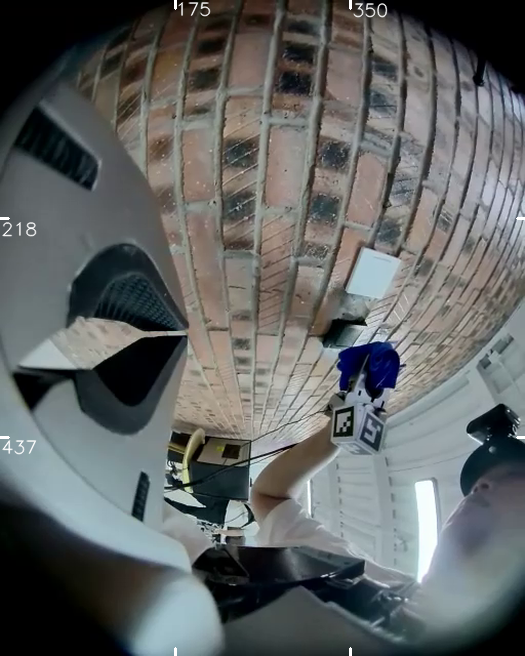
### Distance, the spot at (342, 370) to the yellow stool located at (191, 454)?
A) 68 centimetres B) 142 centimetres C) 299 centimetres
B)

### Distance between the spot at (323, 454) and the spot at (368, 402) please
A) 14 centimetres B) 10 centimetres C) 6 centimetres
A)

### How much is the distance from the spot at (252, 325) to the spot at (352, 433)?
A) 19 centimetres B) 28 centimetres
B)

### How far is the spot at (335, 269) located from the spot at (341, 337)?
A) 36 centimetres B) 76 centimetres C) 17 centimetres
C)

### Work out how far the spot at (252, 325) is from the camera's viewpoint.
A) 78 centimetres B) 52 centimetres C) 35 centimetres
C)

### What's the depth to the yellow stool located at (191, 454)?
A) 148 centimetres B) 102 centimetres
B)

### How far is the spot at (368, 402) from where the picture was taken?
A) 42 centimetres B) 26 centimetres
B)

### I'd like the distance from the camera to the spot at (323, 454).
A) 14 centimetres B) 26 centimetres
B)

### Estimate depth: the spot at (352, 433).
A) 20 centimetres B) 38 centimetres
A)

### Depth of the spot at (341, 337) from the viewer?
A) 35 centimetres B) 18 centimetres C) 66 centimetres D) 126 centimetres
A)

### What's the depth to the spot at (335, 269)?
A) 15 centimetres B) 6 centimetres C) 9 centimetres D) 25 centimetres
D)

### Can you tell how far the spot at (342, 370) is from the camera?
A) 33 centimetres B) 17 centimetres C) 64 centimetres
A)

